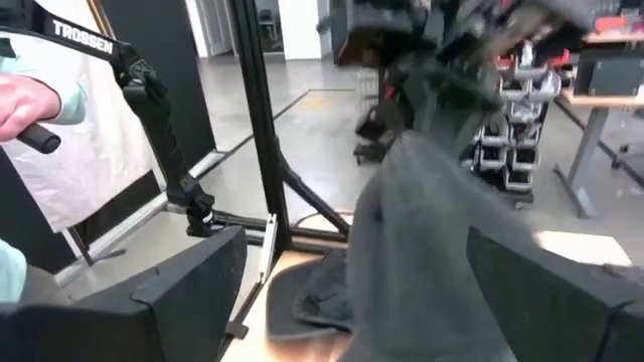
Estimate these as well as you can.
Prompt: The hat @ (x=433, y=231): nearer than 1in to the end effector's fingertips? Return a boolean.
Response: False

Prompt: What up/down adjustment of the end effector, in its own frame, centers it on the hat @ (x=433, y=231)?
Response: Down by 0.9in

